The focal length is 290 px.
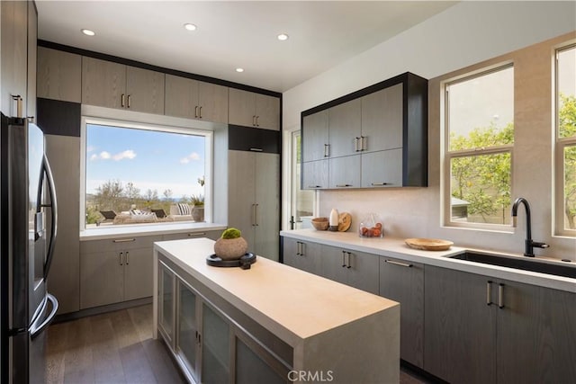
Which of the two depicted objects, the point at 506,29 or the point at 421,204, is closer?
the point at 506,29

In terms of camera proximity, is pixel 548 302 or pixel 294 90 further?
pixel 294 90

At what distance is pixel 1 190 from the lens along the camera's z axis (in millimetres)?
1289

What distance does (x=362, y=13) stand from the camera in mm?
2543

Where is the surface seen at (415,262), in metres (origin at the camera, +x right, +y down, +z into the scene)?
(0.90, 0.50, 2.08)

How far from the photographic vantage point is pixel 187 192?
4367 mm

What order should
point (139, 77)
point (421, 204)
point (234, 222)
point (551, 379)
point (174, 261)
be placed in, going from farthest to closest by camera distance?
point (234, 222) → point (139, 77) → point (421, 204) → point (174, 261) → point (551, 379)

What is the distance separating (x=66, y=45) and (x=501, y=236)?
4.38 m

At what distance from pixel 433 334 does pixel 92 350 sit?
2700 millimetres

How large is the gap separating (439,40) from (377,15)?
1.90 feet

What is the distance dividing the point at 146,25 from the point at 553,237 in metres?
3.65

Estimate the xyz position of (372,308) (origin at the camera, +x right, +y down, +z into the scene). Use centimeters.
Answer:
(33, 45, 114)

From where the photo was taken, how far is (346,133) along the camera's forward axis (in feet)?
10.1

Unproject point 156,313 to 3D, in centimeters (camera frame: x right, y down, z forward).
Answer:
(-116, 107, 260)

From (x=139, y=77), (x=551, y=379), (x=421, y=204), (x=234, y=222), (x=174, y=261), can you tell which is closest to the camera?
(x=551, y=379)

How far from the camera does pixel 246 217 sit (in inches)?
165

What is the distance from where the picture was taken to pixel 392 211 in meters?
2.96

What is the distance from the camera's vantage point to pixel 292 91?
14.4 ft

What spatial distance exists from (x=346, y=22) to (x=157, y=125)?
277 centimetres

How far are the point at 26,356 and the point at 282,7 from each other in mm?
2836

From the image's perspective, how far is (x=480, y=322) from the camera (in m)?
1.76

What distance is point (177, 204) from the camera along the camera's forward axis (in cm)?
427
